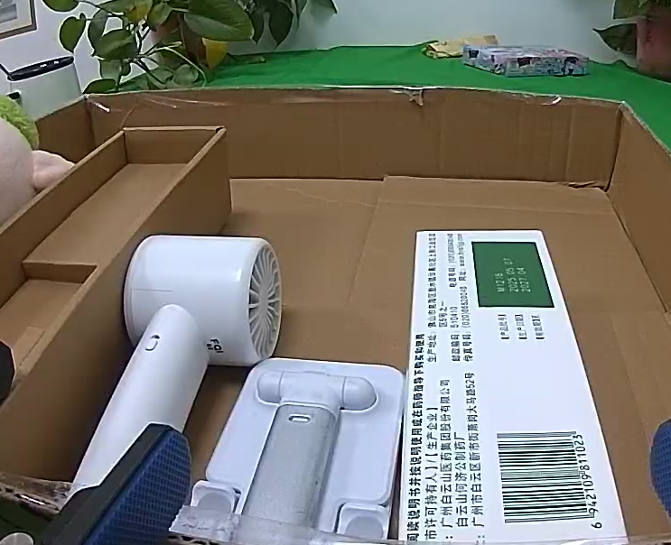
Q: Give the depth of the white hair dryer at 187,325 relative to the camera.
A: 0.237 metres.
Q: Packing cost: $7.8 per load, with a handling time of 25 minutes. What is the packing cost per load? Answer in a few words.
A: $7.8 per load
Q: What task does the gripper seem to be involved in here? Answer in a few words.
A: picking or placing items
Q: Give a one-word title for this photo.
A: Sorting
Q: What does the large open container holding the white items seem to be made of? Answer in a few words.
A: brown corrugated cardboard
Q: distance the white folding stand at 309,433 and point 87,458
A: 0.083 metres.
